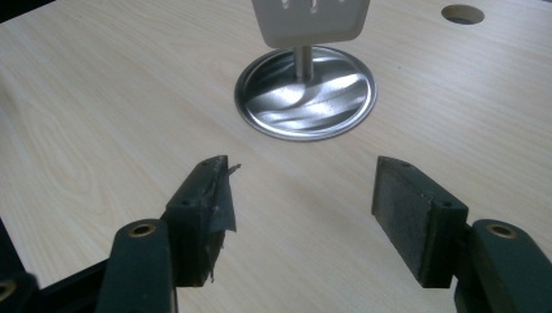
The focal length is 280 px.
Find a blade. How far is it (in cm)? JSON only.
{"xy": [311, 20], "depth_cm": 11.3}
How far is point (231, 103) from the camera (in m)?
0.296
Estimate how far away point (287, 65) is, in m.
0.310
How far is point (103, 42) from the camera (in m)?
0.387
